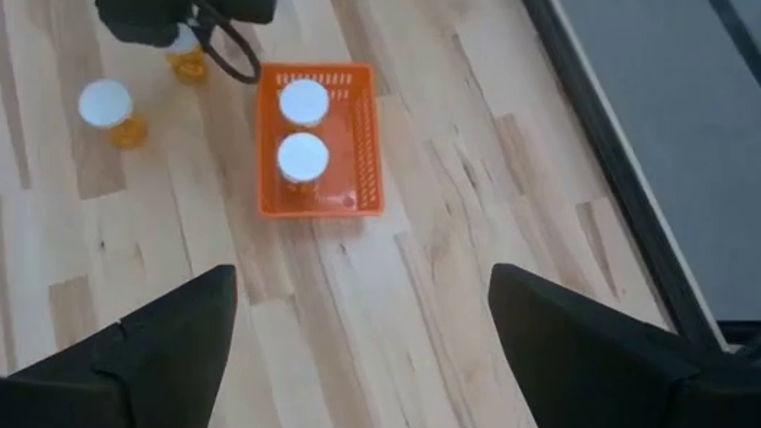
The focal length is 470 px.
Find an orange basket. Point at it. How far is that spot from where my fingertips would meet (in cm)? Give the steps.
Where the fingertips would meet: pixel (365, 280), depth ≈ 10.9 cm
Orange basket: pixel (345, 193), depth ≈ 47.7 cm
Forward = object depth - fingertip depth = 47.7 - 10.9 = 36.8 cm
Right of the fingertips ≈ 1.5 cm
Down from the fingertips ≈ -2.6 cm
Straight-line distance = √(forward² + right² + down²) = √(36.8² + 1.5² + (-2.6)²) = 36.9 cm
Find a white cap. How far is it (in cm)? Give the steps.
Pixel: (304, 150)
Opposite edges: (277, 157), (329, 157)
Size in pixels = 329 - 277 = 52 px
Real size ≈ 4.6 cm
Distance = focal length · real size / size in pixels = 470 · 4.6 / 52 = 41.6 cm
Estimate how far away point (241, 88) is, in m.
0.502
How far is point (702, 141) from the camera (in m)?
1.521
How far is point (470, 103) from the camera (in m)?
0.518
